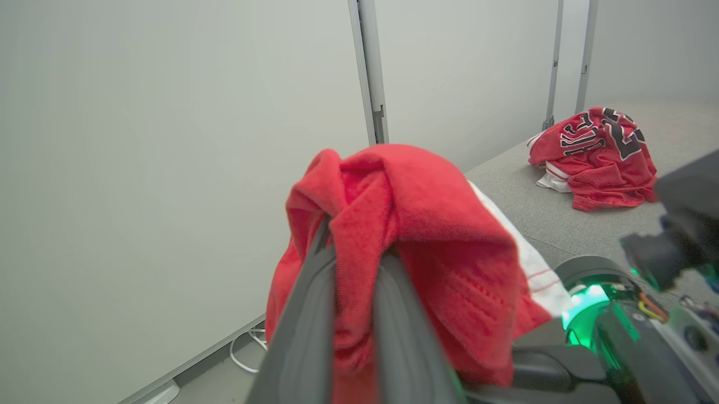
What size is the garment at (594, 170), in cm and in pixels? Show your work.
Physical size: about 15.6 cm
Opposite edges: (574, 115), (607, 206)
Apparent size = sqrt((607 - 574)^2 + (206 - 115)^2) = 97 px
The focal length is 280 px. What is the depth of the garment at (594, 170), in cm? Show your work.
Distance = focal length * physical size / apparent size = 280 * 15.6 / 97 = 45.0 cm
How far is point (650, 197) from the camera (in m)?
0.396
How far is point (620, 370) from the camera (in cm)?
9.3
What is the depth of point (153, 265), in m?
0.534
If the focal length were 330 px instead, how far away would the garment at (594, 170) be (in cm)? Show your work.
Distance = focal length * physical size / apparent size = 330 * 15.6 / 97 = 53.1 cm
